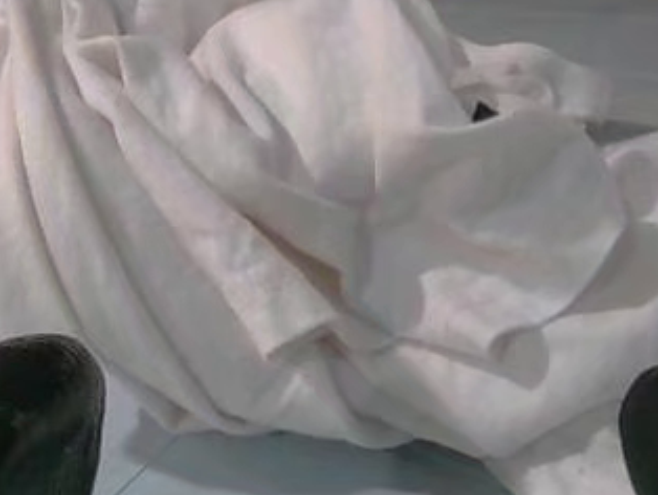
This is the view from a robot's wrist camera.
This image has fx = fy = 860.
(1) Please tell me the depth of point 265,200 as seen from the camera. Answer in inches. Digits only.
Solution: 8.0
(2) How far from the camera would you say point 158,491 is (inches)? Digits only.
Solution: 8.6
(3) Estimate depth: point 273,273. Answer in inches. Digits only.
Solution: 7.7
(4) How far is point 34,311 from me, looking through this camera (inches)? Digits only.
Solution: 8.1
(5) Camera-to-point 22,288 range (inches)? Digits only.
Solution: 8.1
(6) So how far away from us is point 252,70 in this picture (inches)? Digits only.
Solution: 8.9
(7) Depth reading at point 449,493 (inches)? Digits only.
Solution: 8.2
